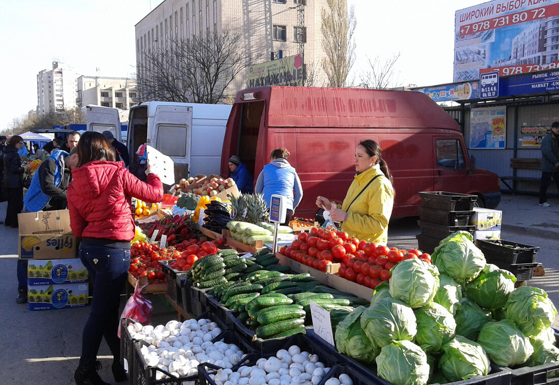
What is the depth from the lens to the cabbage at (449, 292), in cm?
254.3
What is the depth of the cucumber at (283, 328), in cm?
294.1
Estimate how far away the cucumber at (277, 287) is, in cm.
370.9
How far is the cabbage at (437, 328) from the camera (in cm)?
235.7
